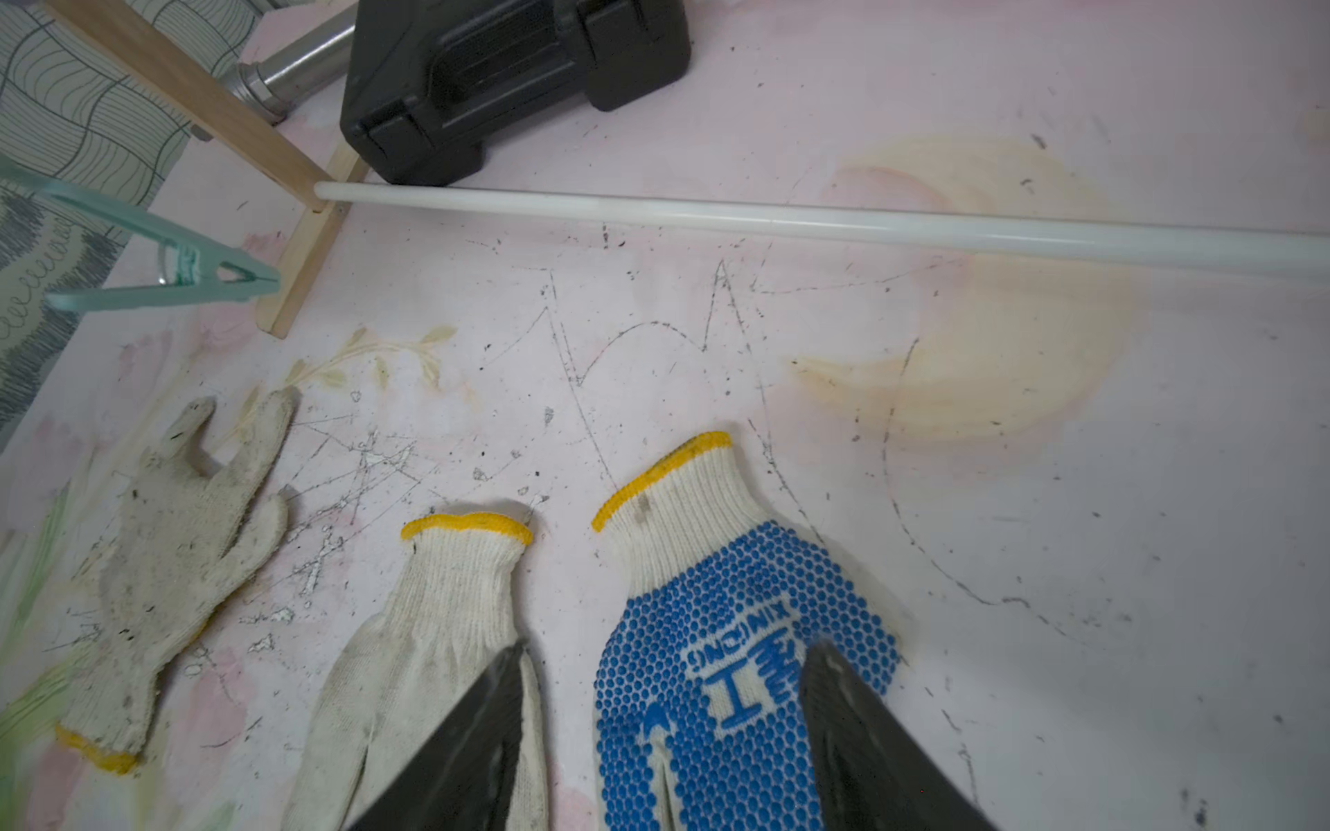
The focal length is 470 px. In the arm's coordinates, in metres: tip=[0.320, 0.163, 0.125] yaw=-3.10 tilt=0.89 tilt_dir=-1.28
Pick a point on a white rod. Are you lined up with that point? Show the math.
White rod: pixel (1022, 240)
Spot straight below the gripper: (737, 641)
Offset right in the image ≈ 0.126 m
Offset up in the image ≈ 0.140 m
Image right, in the arm's axes = (cos(yaw), sin(yaw)) = (cos(-3.10), sin(-3.10)) = (-0.999, -0.042)
Image up, in the arm's axes = (-sin(yaw), cos(yaw)) = (0.042, -0.999)
Move = offset right × image right + offset up × image up = 0.126 × (-0.999, -0.042) + 0.140 × (0.042, -0.999) = (-0.120, -0.145) m
Target = tip + move = (0.320, 0.163) + (-0.120, -0.145) = (0.200, 0.018) m
Distance to move = √((-0.120)² + (-0.145)²) = 0.188 m
Lined up (within 0.02 m)? 0.188 ≥ 0.02, so no
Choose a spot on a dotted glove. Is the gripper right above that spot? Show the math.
Dotted glove: pixel (736, 593)
Spot straight below the gripper: (737, 641)
Offset right in the image ≈ 0.001 m
Offset up in the image ≈ 0.017 m
Image right, in the arm's axes = (cos(yaw), sin(yaw)) = (cos(-3.10), sin(-3.10)) = (-0.999, -0.042)
Image up, in the arm's axes = (-sin(yaw), cos(yaw)) = (0.042, -0.999)
Move = offset right × image right + offset up × image up = 0.001 × (-0.999, -0.042) + 0.017 × (0.042, -0.999) = (0.000, -0.017) m
Target = tip + move = (0.320, 0.163) + (0.000, -0.017) = (0.320, 0.146) m
Distance to move = √(0.000² + (-0.017)²) = 0.017 m
Lined up (within 0.02 m)? 0.017 < 0.02, so yes
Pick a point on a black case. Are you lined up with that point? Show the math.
Black case: pixel (454, 64)
Spot straight below the gripper: (737, 641)
Offset right in the image ≈ -0.161 m
Offset up in the image ≈ 0.324 m
Image right, in the arm's axes = (cos(yaw), sin(yaw)) = (cos(-3.10), sin(-3.10)) = (-0.999, -0.042)
Image up, in the arm's axes = (-sin(yaw), cos(yaw)) = (0.042, -0.999)
Move = offset right × image right + offset up × image up = -0.161 × (-0.999, -0.042) + 0.324 × (0.042, -0.999) = (0.174, -0.317) m
Target = tip + move = (0.320, 0.163) + (0.174, -0.317) = (0.494, -0.154) m
Distance to move = √(0.174² + (-0.317)²) = 0.362 m
Lined up (within 0.02 m)? 0.362 ≥ 0.02, so no
